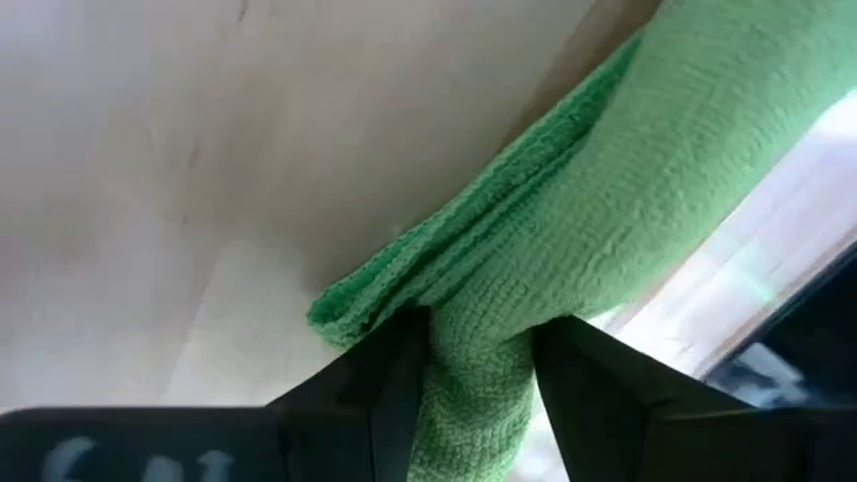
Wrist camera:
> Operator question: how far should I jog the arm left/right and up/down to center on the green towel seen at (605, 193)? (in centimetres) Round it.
Translate 3 centimetres right and 3 centimetres up.
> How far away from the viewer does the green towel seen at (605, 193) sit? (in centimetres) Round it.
9 centimetres or so.
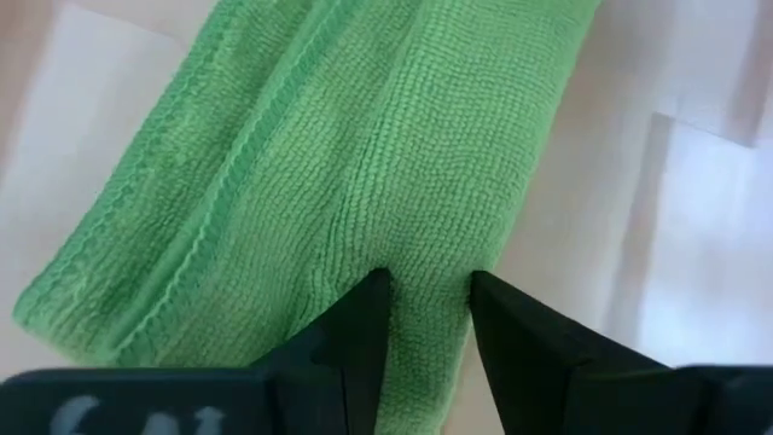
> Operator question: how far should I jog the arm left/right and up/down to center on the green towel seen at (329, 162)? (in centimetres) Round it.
Translate 3 centimetres left and 3 centimetres up.
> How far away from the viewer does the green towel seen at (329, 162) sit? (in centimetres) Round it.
11 centimetres or so.
